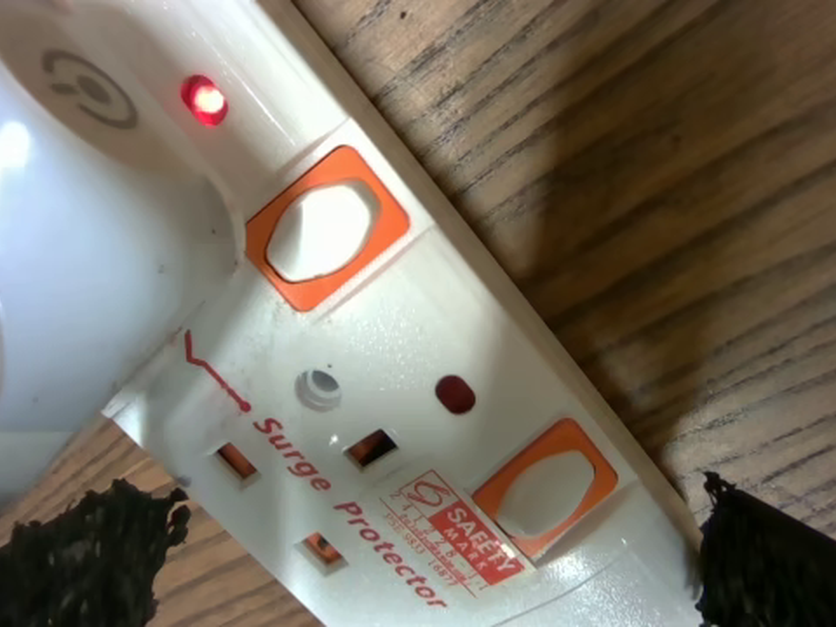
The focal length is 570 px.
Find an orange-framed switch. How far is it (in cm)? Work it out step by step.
Position in the image: (324, 229)
Opposite edges: (266, 277), (380, 182)
Apparent span = √((380 - 266)² + (277 - 182)²) = 148 px
Actual span ≈ 2.1 cm
Depth = focal length · actual span / apparent span = 570 · 2.1 / 148 = 8.1 cm
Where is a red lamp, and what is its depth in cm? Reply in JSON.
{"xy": [202, 98], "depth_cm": 7.5}
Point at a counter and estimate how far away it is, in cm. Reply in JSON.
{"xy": [791, 194], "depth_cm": 9.2}
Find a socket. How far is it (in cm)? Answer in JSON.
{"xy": [410, 373], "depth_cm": 8.6}
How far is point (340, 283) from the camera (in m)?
0.08
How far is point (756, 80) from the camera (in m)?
0.09
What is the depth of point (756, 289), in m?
0.10
